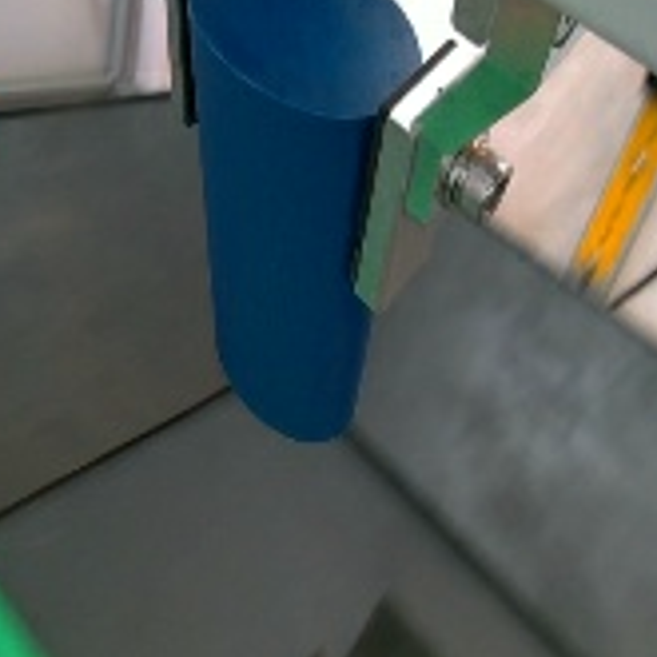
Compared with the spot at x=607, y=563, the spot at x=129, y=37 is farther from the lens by 48.5cm.
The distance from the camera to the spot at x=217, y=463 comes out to 52.6cm.
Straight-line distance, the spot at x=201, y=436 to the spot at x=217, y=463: 2.7cm.
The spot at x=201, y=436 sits 53.9cm from the camera.
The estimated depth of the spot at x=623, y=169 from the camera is 60.2cm.
